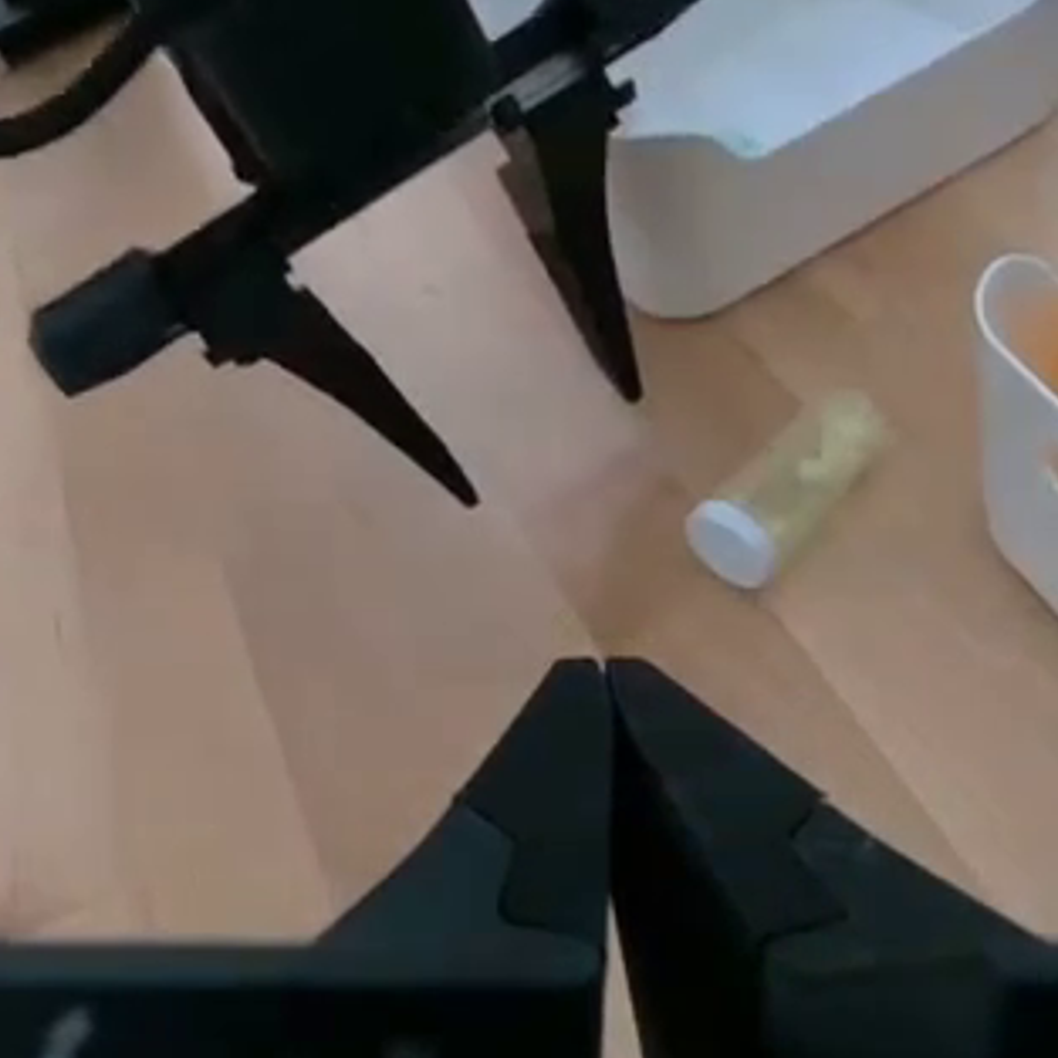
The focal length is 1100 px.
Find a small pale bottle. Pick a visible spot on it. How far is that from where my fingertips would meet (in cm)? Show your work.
Where the fingertips would meet: at (598, 695), depth ≈ 10.9 cm
Small pale bottle: at (748, 529), depth ≈ 29.4 cm
Forward = object depth - fingertip depth = 29.4 - 10.9 = 18.5 cm
Right of the fingertips ≈ 5.8 cm
Down from the fingertips ≈ -1.3 cm
Straight-line distance = √(forward² + right² + down²) = √(18.5² + 5.8² + (-1.3)²) = 19.4 cm
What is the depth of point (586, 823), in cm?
7.0
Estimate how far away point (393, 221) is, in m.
0.446
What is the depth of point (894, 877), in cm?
6.3
